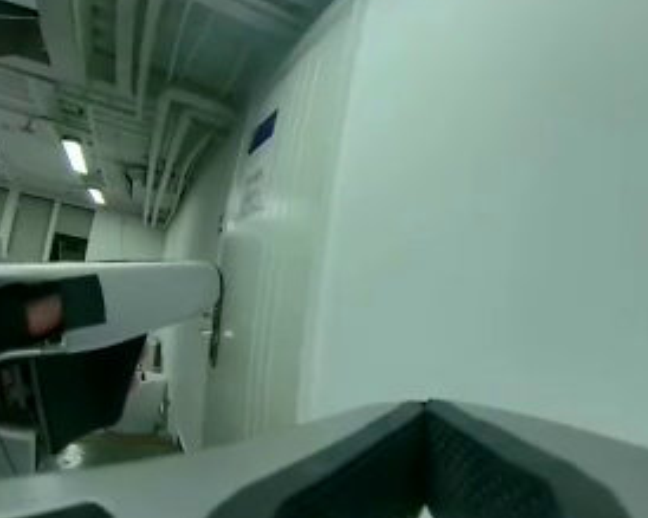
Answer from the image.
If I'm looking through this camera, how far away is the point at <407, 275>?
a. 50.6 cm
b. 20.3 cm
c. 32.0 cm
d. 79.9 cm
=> a
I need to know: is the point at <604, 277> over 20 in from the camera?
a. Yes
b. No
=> b
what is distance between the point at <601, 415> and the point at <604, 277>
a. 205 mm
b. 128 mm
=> b
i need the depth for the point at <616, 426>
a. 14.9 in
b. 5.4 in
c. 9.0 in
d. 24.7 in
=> c
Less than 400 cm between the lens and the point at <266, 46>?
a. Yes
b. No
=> a
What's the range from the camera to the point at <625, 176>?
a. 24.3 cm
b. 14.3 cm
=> a
